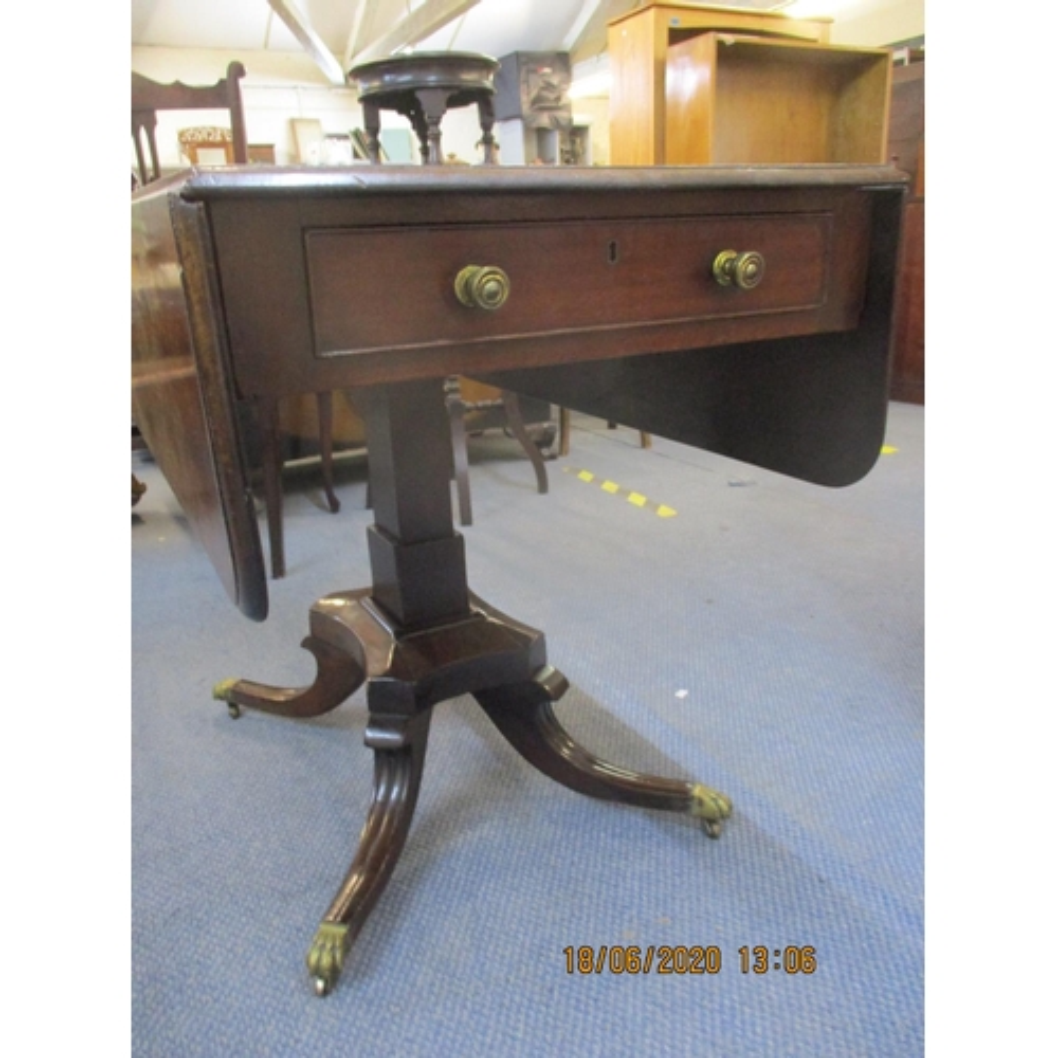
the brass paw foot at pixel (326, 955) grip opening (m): 0.03
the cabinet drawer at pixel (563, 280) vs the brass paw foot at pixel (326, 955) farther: brass paw foot
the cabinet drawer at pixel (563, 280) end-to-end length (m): 0.44
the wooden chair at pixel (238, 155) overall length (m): 0.88
